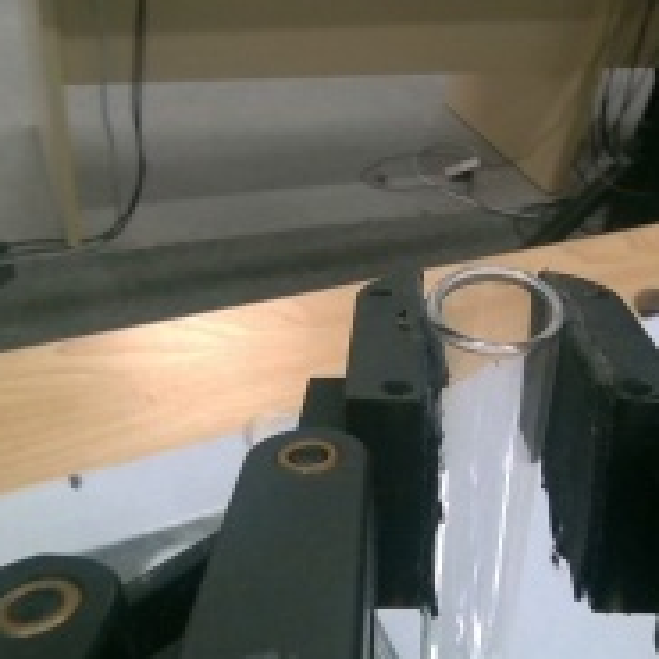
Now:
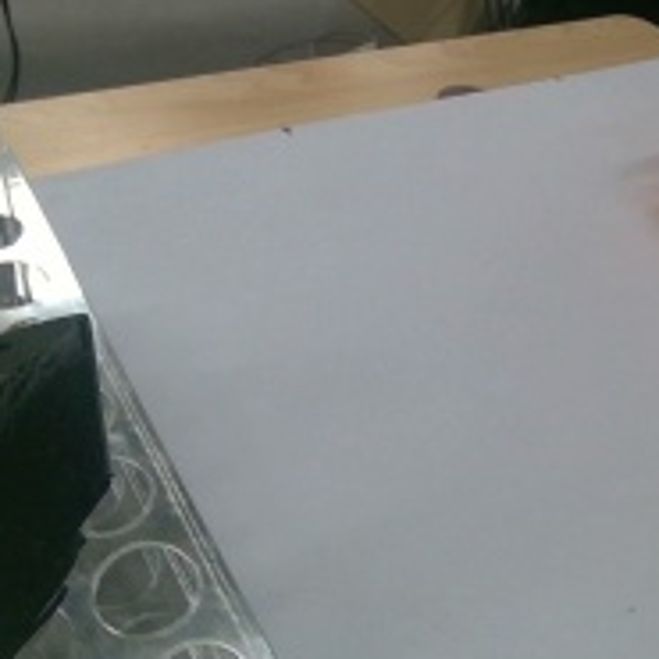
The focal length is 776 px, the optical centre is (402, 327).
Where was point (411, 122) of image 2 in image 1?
hidden
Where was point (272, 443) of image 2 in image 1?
out of view
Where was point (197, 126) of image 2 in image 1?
hidden
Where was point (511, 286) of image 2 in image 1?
out of view
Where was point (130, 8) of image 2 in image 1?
[242, 118]
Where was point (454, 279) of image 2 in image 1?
out of view
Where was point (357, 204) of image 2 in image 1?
hidden
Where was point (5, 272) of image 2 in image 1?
out of view
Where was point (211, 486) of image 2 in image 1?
out of view
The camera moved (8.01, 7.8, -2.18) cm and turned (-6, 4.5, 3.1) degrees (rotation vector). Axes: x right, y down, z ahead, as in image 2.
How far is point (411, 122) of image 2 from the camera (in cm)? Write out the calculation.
Match in image 1: hidden, so can't triangulate
Depth by eye ≈ 43.3 cm
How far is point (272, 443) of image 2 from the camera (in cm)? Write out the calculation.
Match in image 1: out of view, so can't triangulate
Depth by eye ≈ 26.3 cm
